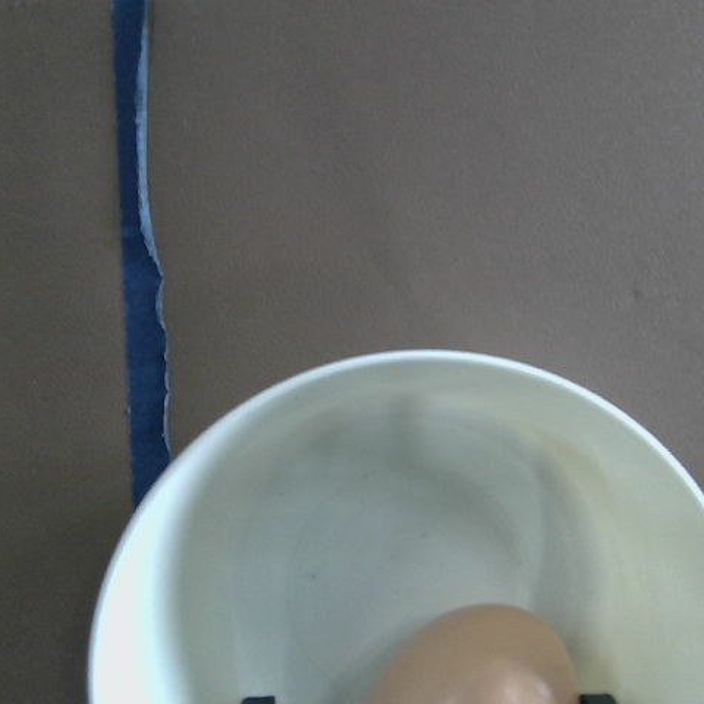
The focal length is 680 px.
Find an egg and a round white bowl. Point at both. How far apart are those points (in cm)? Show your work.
Egg: at (480, 657), depth ≈ 15.1 cm
Round white bowl: at (277, 500), depth ≈ 16.0 cm
Gap in the image plane ≈ 5.7 cm
Depth gap = 16.0 - 15.1 = 0.9 cm
Straight-line distance = √(gap in the image plane² + depth gap²) = √(5.7² + 0.9²) = 5.8 cm
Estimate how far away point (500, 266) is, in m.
0.17
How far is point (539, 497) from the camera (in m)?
0.16
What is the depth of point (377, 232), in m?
0.17
